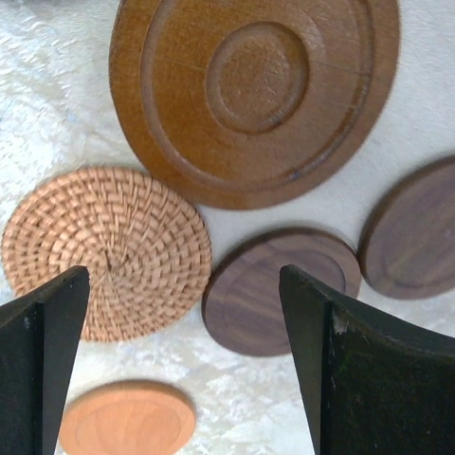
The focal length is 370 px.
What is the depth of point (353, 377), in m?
0.09
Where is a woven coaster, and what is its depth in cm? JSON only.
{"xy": [109, 220], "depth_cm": 16.4}
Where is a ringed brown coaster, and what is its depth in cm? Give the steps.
Pixel: (246, 100)
Edge pixels: (115, 104), (383, 104)
Size in the image = 383 - 115 = 268 px
Actual size ≈ 10.7 cm
Depth = focal length * actual size / size in the image = 370 * 10.7 / 268 = 14.8 cm
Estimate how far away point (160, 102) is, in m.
0.14
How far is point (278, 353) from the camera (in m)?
0.23
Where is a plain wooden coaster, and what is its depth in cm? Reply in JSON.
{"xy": [421, 248], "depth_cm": 20.1}
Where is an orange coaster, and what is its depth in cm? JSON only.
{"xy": [128, 417], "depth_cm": 24.0}
